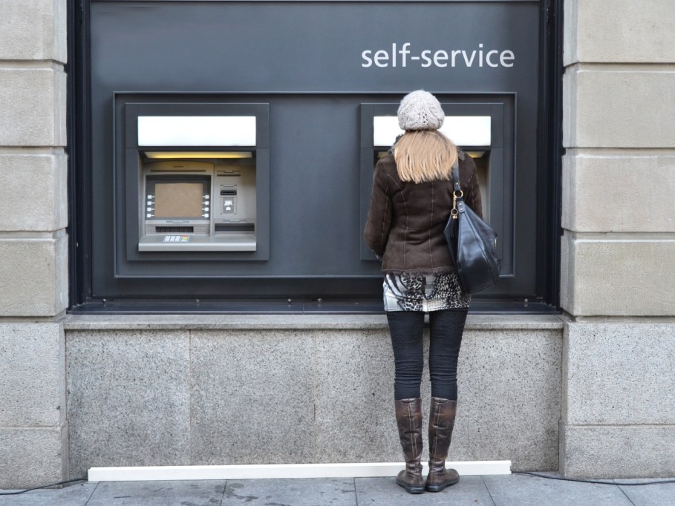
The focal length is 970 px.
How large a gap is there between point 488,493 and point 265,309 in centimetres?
159

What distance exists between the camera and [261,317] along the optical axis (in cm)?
543

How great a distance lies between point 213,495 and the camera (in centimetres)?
511

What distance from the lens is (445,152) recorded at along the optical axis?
4.82m

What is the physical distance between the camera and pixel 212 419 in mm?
5360

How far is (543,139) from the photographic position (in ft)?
18.4

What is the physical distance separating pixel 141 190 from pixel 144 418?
1.29 meters

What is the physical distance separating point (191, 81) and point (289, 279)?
1.27m

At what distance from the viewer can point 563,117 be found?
5397mm

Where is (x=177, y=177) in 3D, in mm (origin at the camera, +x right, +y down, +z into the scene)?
(-917, -431, 5536)

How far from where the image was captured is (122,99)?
5529 millimetres

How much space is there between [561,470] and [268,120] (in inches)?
100

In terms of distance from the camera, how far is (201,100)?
553 cm

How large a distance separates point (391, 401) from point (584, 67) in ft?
6.85

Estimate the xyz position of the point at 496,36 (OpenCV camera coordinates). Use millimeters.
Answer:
(916, -1247, 5577)

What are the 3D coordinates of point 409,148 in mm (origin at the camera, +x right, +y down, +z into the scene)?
(359, -520, 4828)

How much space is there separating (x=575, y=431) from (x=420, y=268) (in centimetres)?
130

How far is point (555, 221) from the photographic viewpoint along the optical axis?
5526 millimetres
